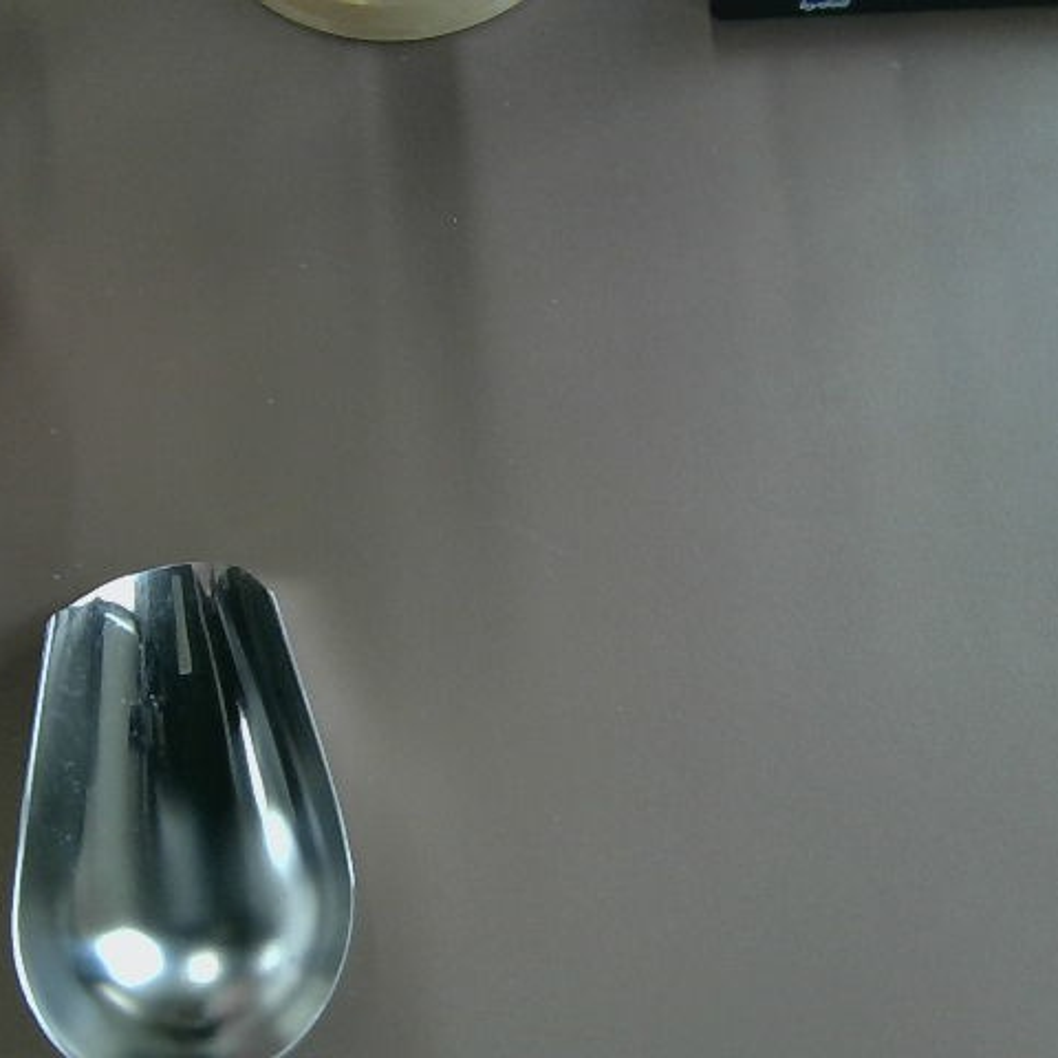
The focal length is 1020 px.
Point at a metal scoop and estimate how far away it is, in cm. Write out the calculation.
Position in the image: (186, 887)
Opposite edges: (23, 811), (338, 811)
Apparent size = 338 − 23 = 315 px
Real size ≈ 9.2 cm
Depth = focal length × real size ÷ apparent size = 1020 × 9.2 ÷ 315 = 29.8 cm
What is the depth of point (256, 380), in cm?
32.9
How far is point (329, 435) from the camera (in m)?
0.328
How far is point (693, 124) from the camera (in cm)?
32.8
